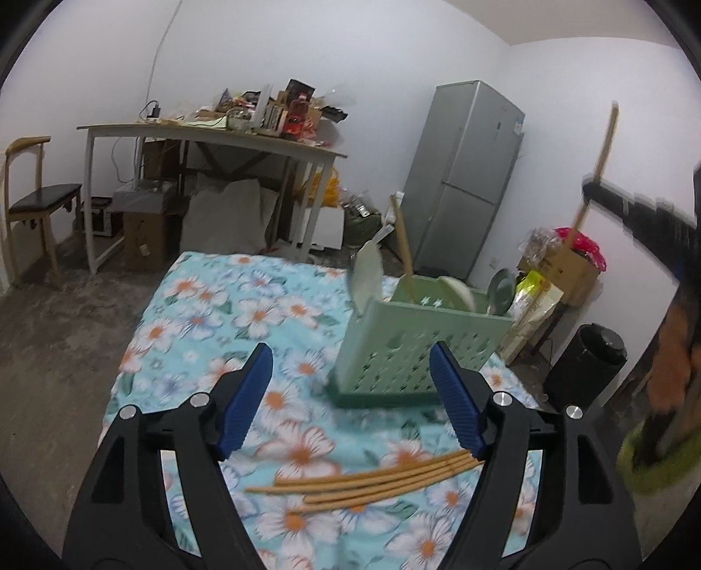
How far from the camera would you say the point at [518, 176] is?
1860 mm
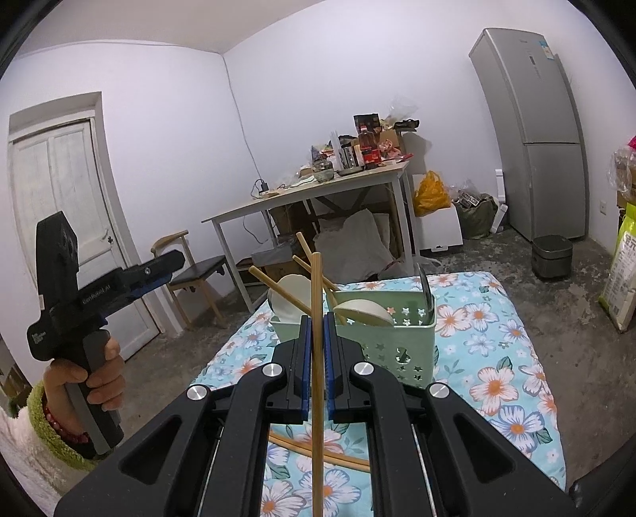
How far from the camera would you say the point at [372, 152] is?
1349 mm
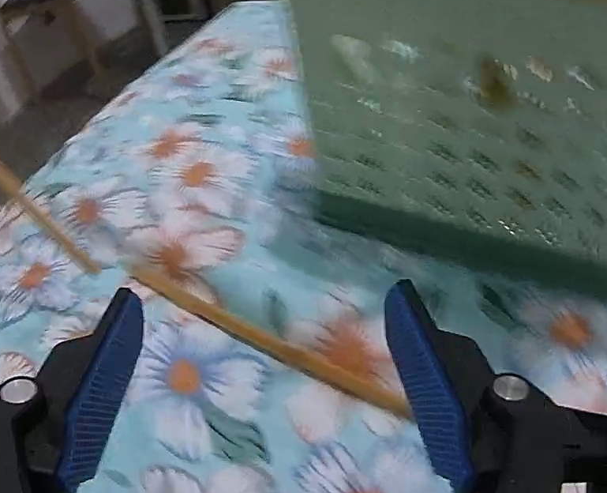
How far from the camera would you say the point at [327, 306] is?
226 mm
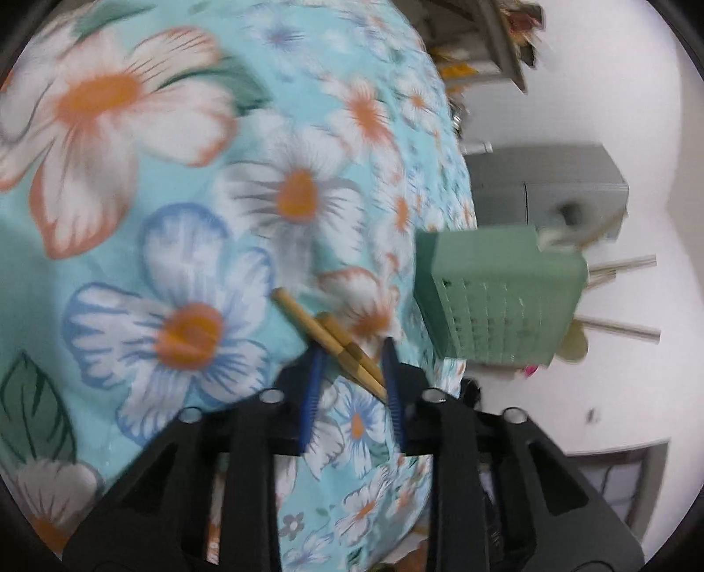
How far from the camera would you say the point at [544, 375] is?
1402 mm
